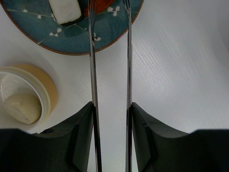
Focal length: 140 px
From the end effector fingertips to the teal plate at (71, 39) it is 13.8 centimeters.
To reach the red-orange sausage at (103, 5), the hand has to go left.
Along the tool axis, the cream bun at (22, 107) sits beyond the tool tip by 3.3 centimeters.
